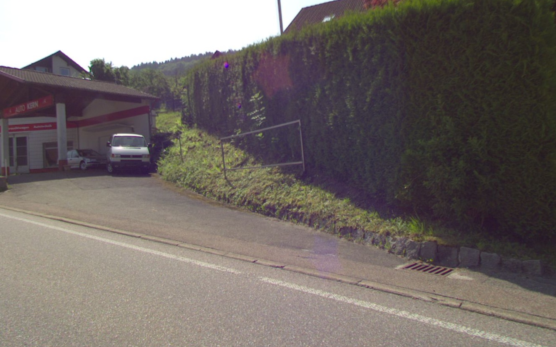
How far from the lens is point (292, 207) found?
8.72 meters

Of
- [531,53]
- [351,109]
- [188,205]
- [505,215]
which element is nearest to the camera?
[531,53]

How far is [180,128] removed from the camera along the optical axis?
26592mm

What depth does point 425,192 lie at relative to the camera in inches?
250

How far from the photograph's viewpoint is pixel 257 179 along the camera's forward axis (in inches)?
437

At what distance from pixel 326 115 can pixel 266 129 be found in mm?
3545

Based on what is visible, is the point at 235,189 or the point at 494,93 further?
the point at 235,189

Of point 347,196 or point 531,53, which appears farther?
point 347,196

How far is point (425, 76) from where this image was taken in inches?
242

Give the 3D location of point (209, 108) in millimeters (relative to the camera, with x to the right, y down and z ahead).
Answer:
(-3157, -2906, 18781)

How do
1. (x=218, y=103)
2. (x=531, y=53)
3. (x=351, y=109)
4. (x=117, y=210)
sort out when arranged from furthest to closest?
(x=218, y=103)
(x=117, y=210)
(x=351, y=109)
(x=531, y=53)

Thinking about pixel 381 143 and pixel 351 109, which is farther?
pixel 351 109

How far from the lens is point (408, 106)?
20.7ft

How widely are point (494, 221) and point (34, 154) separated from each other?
31.1m

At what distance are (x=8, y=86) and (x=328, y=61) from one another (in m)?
22.4

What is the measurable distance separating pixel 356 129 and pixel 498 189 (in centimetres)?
254

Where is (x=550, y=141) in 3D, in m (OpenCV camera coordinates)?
(3.35, -0.40, 5.41)

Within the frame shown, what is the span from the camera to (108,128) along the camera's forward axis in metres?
26.0

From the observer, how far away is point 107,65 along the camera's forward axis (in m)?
44.1

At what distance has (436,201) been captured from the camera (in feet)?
20.8

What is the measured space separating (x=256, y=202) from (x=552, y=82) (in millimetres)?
6358

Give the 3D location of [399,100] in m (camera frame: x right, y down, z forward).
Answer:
(1.84, -1.08, 6.49)

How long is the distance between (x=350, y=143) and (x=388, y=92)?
4.59 feet
